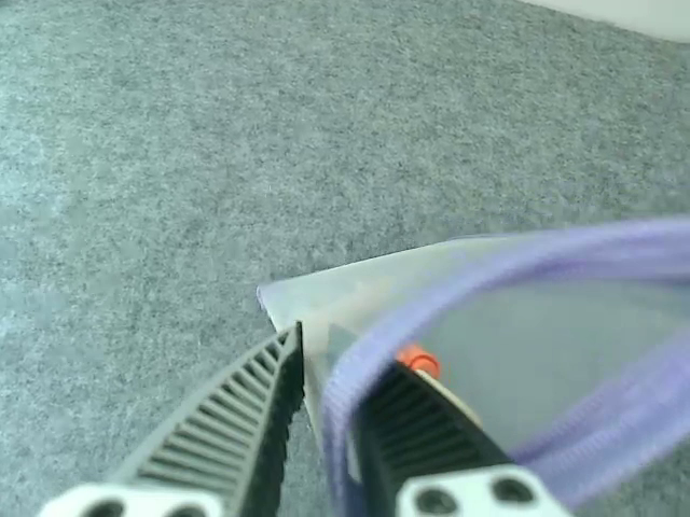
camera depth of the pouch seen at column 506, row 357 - 0.219 m
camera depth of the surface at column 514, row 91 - 0.310 m
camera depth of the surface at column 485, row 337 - 0.221 m
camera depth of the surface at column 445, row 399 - 0.103 m
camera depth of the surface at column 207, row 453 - 0.086 m
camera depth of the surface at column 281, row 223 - 0.255 m
